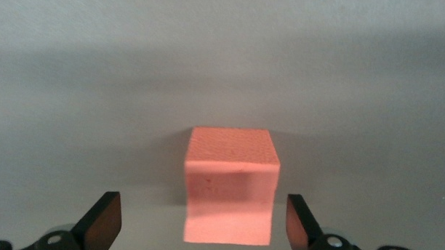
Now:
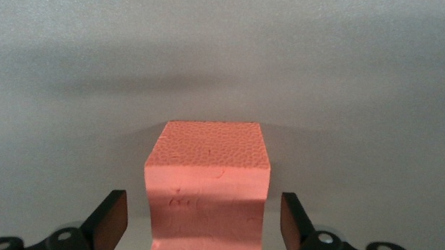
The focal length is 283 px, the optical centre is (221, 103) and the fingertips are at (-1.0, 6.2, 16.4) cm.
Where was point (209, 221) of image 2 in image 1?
[231, 204]
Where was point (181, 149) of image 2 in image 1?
[210, 149]
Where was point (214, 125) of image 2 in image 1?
[232, 131]
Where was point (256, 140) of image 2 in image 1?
[267, 143]
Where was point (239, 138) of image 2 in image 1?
[253, 141]
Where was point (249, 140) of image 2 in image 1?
[262, 143]
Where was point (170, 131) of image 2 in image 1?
[198, 135]
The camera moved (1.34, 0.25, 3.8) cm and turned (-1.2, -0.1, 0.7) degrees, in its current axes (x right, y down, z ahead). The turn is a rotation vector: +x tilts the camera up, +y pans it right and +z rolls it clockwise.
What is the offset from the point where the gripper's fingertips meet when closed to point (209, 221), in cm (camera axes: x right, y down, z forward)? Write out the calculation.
In image 1: (231, 204)
Lens distortion: small
Without the rotation = (231, 204) rotated by (1.2, 0.1, -0.7) degrees = (233, 197)
Parallax in x = 233 - 209 = 24 px
Pixels from centre = 233 - 221 = 12 px
Depth = (focal length * move right - pixels from centre * move ahead) / parallax = (283 * 1.34 - 12 * 3.8) / 24 = (379.22 - 45.6) / 24 = 333.62 / 24 = 13.9 cm
Right of the camera = (x - centre x) * depth / focal length = (209 - 221) * 13.9 / 283 = -0.6 cm
Down from the camera = (y - centre y) * depth / focal length = (221 - 103) * 13.9 / 283 = 5.8 cm
From the fingertips = (right, down, depth) - fingertips = (-0.6, 5.8, 13.9) - (-1.0, 6.2, 16.4) = (0.4, -0.4, -2.5) cm
Between the fingers? yes
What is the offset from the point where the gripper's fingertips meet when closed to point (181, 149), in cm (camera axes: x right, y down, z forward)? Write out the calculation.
In image 1: (210, 149)
Lens distortion: small
Without the rotation = (210, 149) rotated by (1.2, 0.1, -0.7) degrees = (211, 143)
Parallax in x = 211 - 181 = 30 px
Pixels from centre = 211 - 221 = -10 px
Depth = (focal length * move right - pixels from centre * move ahead) / parallax = (283 * 1.34 - (-10) * 3.8) / 30 = (379.22 - (-38)) / 30 = 417.22 / 30 = 13.9 cm
Right of the camera = (x - centre x) * depth / focal length = (181 - 221) * 13.9 / 283 = -2.0 cm
Down from the camera = (y - centre y) * depth / focal length = (149 - 103) * 13.9 / 283 = 2.3 cm
From the fingertips = (right, down, depth) - fingertips = (-2.0, 2.3, 13.9) - (-1.0, 6.2, 16.4) = (-1.0, -3.9, -2.5) cm
Between the fingers? no
